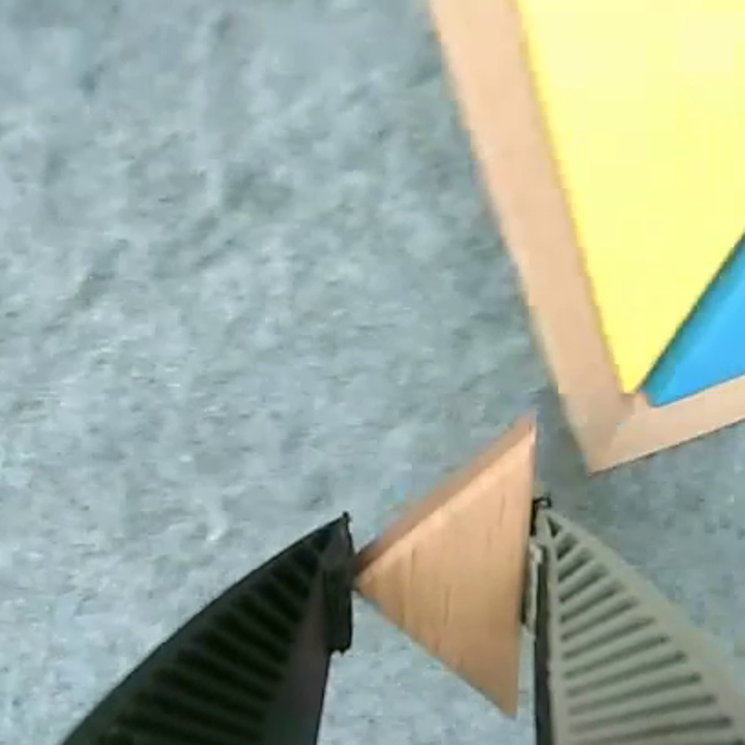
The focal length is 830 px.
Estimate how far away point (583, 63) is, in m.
0.11
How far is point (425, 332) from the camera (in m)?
0.14
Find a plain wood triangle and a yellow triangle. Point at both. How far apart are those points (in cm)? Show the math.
Plain wood triangle: at (442, 573), depth ≈ 11.6 cm
Yellow triangle: at (687, 92), depth ≈ 10.9 cm
Offset in the image plane ≈ 7.2 cm
Depth offset = 11.6 - 10.9 = 0.7 cm
Distance = sqrt(offset in the image plane^2 + depth offset^2) = sqrt(7.2^2 + 0.7^2) = 7.2 cm
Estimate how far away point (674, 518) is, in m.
0.17
